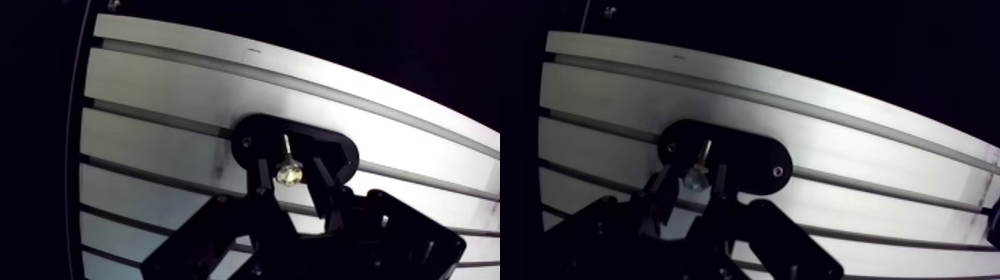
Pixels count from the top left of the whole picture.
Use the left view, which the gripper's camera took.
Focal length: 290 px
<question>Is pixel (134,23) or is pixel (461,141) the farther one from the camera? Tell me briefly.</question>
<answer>Between pixel (134,23) and pixel (461,141), the more distant from the lens is pixel (461,141).</answer>
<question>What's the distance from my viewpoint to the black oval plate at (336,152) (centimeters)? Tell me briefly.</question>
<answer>The black oval plate at (336,152) is at a depth of 21.2 centimetres.</answer>
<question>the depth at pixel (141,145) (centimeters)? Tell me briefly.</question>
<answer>From the viewpoint of this photo, pixel (141,145) is 22.0 centimetres away.</answer>
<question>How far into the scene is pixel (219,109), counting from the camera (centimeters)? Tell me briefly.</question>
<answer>The camera sees pixel (219,109) at a depth of 21.4 centimetres.</answer>
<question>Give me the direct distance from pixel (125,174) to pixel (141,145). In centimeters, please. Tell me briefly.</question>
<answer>The 3D distance between pixel (125,174) and pixel (141,145) comes to 3.2 centimetres.</answer>
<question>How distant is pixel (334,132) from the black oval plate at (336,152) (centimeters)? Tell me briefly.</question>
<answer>distance from the black oval plate at (336,152) to pixel (334,132) is roughly 1.6 centimetres</answer>
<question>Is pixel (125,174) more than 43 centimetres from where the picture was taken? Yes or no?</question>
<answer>No.</answer>
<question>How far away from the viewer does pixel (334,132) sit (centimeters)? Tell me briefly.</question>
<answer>From where the picture was taken, pixel (334,132) is about 21.5 centimetres away.</answer>
